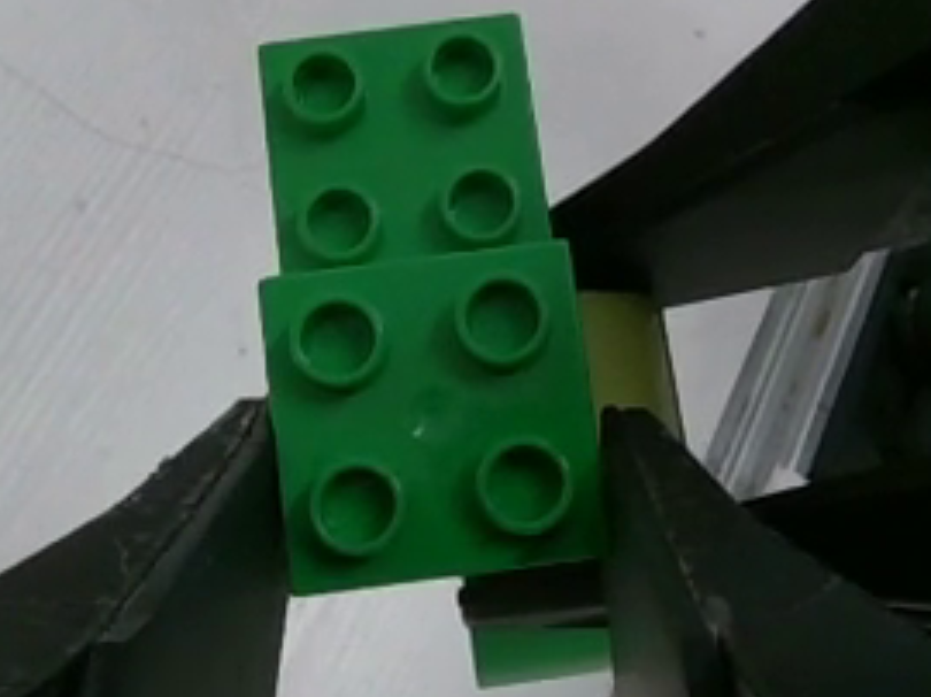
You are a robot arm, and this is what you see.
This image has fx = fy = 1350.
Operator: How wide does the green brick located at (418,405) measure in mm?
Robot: 31 millimeters
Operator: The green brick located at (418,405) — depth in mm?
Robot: 133 millimeters
